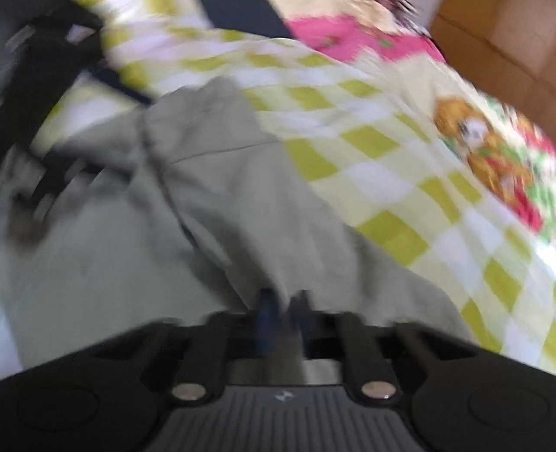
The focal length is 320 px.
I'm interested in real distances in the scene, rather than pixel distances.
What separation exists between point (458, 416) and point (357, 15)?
3.854ft

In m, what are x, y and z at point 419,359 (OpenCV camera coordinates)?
(0.032, 0.030, 0.063)

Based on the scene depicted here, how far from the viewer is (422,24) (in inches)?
67.09

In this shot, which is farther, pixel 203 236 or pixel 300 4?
pixel 300 4

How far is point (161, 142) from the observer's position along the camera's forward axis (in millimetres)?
192

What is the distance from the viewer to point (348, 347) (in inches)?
2.81

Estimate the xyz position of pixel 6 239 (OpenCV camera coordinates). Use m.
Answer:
(-0.172, 0.010, 0.150)

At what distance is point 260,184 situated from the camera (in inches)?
7.04

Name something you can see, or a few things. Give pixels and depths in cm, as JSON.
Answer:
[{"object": "pants", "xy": [201, 207], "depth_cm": 16.9}]

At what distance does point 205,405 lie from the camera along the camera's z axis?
2.09 inches

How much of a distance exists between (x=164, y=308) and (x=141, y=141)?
116mm

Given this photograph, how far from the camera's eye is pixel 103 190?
0.192 meters

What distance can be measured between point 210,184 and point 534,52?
2.153 metres

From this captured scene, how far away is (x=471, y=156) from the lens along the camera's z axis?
1.516 ft

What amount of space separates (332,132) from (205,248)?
0.235 m

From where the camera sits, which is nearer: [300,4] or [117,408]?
[117,408]

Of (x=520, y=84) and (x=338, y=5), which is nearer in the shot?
(x=338, y=5)

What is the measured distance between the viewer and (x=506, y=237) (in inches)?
12.94
